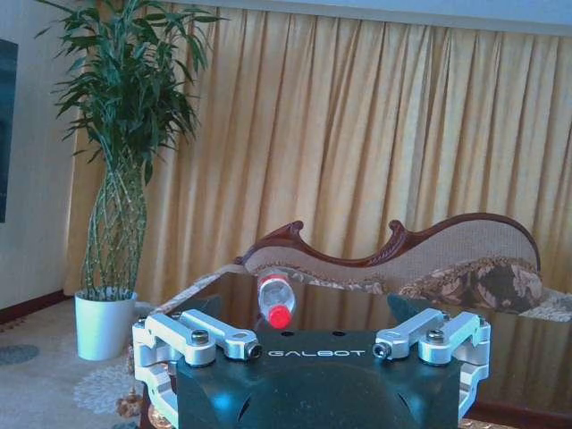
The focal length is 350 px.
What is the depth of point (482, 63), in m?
2.449
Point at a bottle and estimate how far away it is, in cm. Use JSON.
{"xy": [281, 295], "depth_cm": 59.6}
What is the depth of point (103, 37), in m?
1.816
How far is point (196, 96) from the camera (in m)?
2.470
